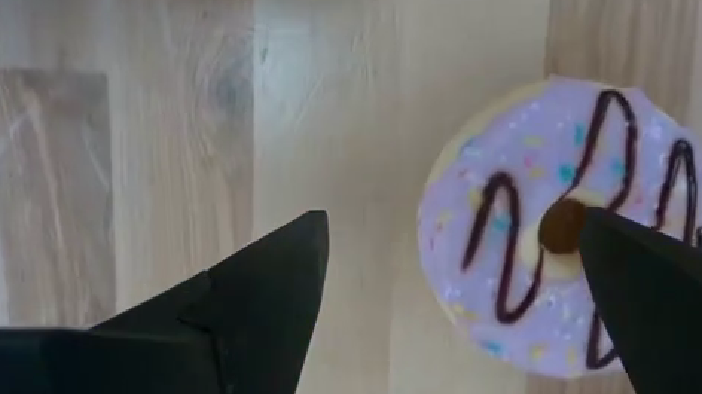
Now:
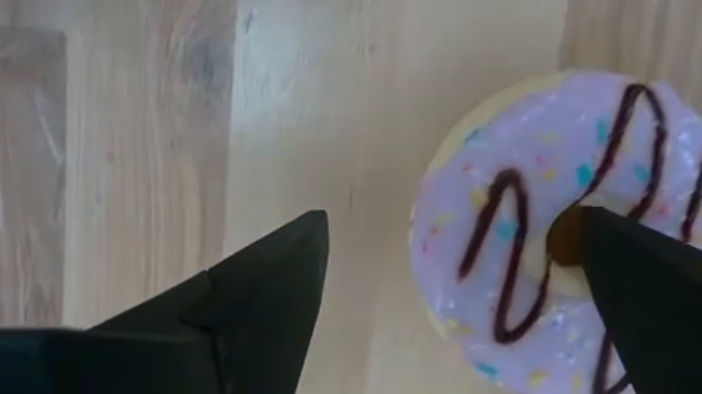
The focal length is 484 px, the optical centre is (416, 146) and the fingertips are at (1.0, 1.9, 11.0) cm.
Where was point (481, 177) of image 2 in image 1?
[476, 181]
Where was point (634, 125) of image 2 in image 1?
[607, 127]
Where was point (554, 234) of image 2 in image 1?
[544, 226]
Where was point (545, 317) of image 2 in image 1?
[540, 299]
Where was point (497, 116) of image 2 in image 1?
[489, 125]
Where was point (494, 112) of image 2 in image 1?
[486, 121]
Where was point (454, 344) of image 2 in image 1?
[462, 326]
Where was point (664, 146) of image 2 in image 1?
[635, 144]
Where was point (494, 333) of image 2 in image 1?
[496, 315]
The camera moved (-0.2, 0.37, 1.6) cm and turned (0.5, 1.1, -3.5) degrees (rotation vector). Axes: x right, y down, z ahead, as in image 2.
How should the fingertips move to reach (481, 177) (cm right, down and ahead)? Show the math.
In image 1: (476, 181)
Lens distortion: small
With the camera's turn undone = (476, 181) rotated by (-0.5, -1.1, 3.5) degrees = (464, 188)
Disparity in x = 464 - 481 = -17 px
Pixels from centre = 464 - 416 = 48 px
Depth = (focal length · move right - pixels from centre · move ahead) / disparity = (484 · (-0.2) - 48 · 1.6) / (-17) = (-96.8 - 76.8) / (-17) = -173.6 / (-17) = 10.2 cm
Right of the camera = (x - centre x) · depth / focal length = (481 - 416) · 10.2 / 484 = 1.4 cm
Down from the camera = (y - centre y) · depth / focal length = (177 - 146) · 10.2 / 484 = 0.7 cm
Offset = (right, down, depth) - fingertips = (1.4, 0.7, 10.2) - (1.0, 1.9, 11.0) = (0.4, -1.2, -0.8) cm
Would closing now pinch that exact spot? maybe
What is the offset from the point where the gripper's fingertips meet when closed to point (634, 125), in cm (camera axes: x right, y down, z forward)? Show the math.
In image 1: (607, 127)
Lens distortion: small
With the camera's turn undone = (607, 127) rotated by (-0.5, -1.1, 3.5) degrees = (597, 143)
Disparity in x = 597 - 634 = -37 px
Pixels from centre = 597 - 416 = 181 px
Depth = (focal length · move right - pixels from centre · move ahead) / disparity = (484 · (-0.2) - 181 · 1.6) / (-37) = (-96.8 - 289.6) / (-37) = -386.4 / (-37) = 10.4 cm
Right of the camera = (x - centre x) · depth / focal length = (634 - 416) · 10.4 / 484 = 4.7 cm
Down from the camera = (y - centre y) · depth / focal length = (125 - 146) · 10.4 / 484 = -0.5 cm
Offset = (right, down, depth) - fingertips = (4.7, -0.5, 10.4) - (1.0, 1.9, 11.0) = (3.7, -2.4, -0.6) cm
Would closing now pinch that exact spot? no
